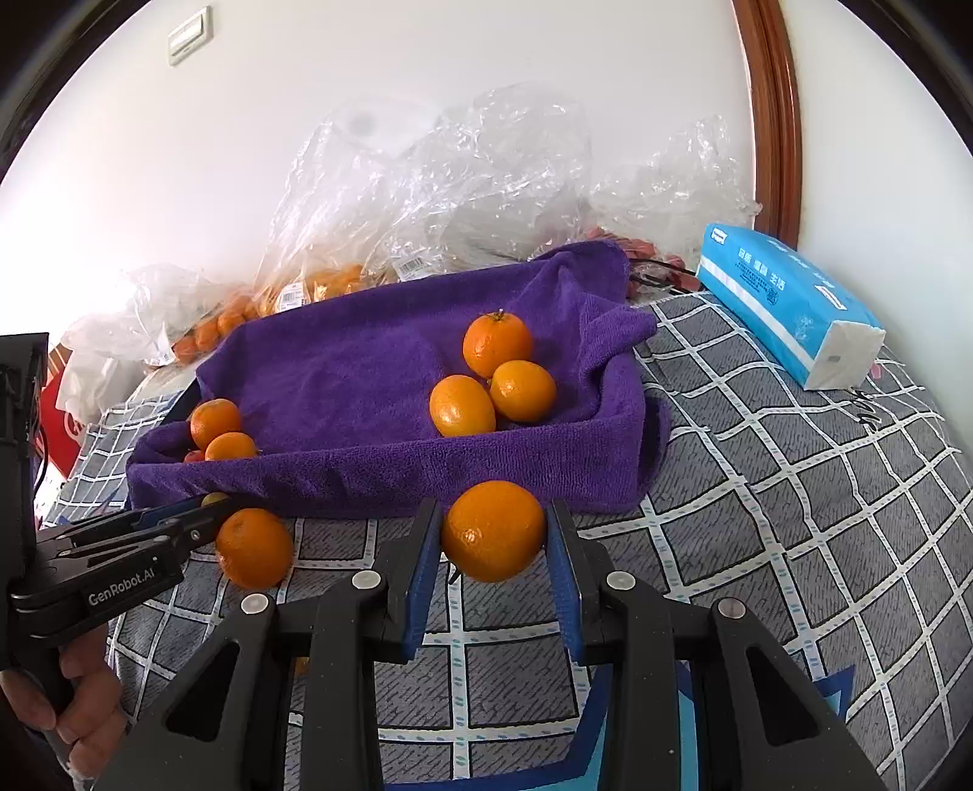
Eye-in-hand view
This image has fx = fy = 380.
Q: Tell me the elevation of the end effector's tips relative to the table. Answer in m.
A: 0.026 m.
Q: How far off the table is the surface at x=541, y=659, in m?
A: 0.000 m.
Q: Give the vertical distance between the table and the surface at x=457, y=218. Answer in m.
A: 0.079 m.
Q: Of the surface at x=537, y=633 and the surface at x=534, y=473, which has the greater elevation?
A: The surface at x=534, y=473.
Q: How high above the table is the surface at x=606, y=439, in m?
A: 0.030 m.
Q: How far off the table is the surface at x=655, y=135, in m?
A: 0.147 m.
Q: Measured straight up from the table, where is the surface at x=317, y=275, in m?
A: 0.053 m.
